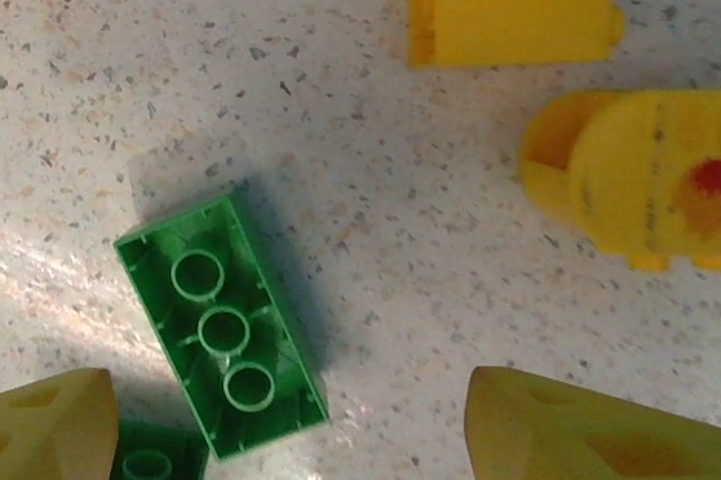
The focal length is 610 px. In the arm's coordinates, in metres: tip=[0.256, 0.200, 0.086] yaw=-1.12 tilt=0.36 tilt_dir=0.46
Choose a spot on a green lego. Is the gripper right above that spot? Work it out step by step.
Green lego: pixel (222, 325)
Where the gripper would land: (289, 275)
Gap right in the image ≈ -0.017 m
Gap up in the image ≈ -0.011 m
Image right, in the arm's axes = (cos(yaw), sin(yaw)) = (cos(-1.12), sin(-1.12)) = (0.436, -0.900)
Image up, in the arm's axes = (-sin(yaw), cos(yaw)) = (0.900, 0.436)
Move = gap right × image right + gap up × image up = -0.017 × (0.436, -0.900) + (-0.011) × (0.900, 0.436) = (-0.017, 0.011) m
Goal = tip + move = (0.256, 0.200) + (-0.017, 0.011) = (0.239, 0.211) m
Distance to move = √((-0.017)² + 0.011²) = 0.02025 m
Lined up (within 0.02 m)? 0.02025 ≥ 0.02, so no
